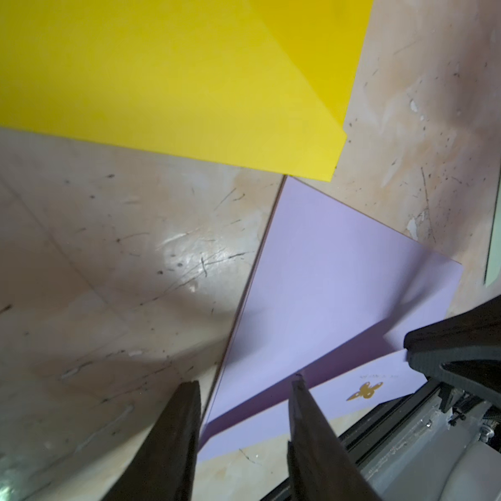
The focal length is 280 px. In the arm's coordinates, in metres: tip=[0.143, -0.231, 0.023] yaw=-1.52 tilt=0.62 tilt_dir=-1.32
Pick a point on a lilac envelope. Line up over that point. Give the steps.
Lilac envelope: at (348, 284)
Going straight down, the gripper lands at: (218, 372)
Error right in the picture ≈ 0.075 m
Error up in the picture ≈ 0.012 m
Picture right, in the arm's axes = (cos(yaw), sin(yaw)) = (cos(-1.52), sin(-1.52)) = (0.051, -0.999)
Picture up, in the arm's axes = (-sin(yaw), cos(yaw)) = (0.999, 0.051)
Move = error right × picture right + error up × picture up = 0.075 × (0.051, -0.999) + 0.012 × (0.999, 0.051) = (0.016, -0.074) m
Goal = tip + move = (0.143, -0.231) + (0.016, -0.074) = (0.159, -0.305) m
Distance to move = √(0.016² + (-0.074)²) = 0.076 m
Already lined up (within 0.02 m)? 0.076 ≥ 0.02, so no
